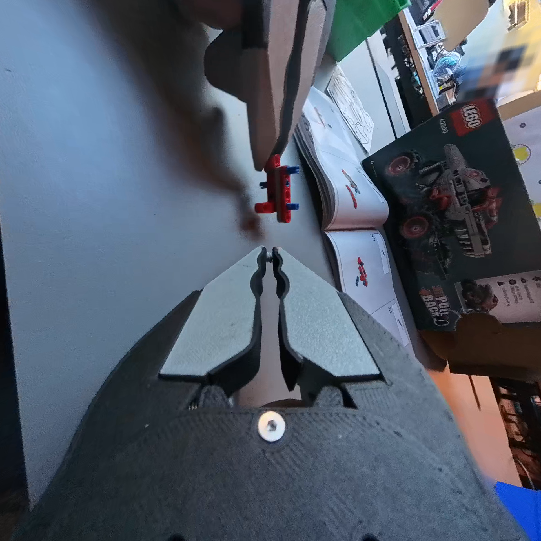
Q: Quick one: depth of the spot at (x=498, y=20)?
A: Roughly 3.395 metres.
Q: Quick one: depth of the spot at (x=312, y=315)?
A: Roughly 0.084 metres.
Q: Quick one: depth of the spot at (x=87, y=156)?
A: Roughly 0.110 metres.
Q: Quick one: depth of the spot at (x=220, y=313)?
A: Roughly 0.085 metres.
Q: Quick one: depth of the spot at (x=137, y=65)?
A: Roughly 0.139 metres.
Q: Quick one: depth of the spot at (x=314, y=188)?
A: Roughly 0.236 metres.
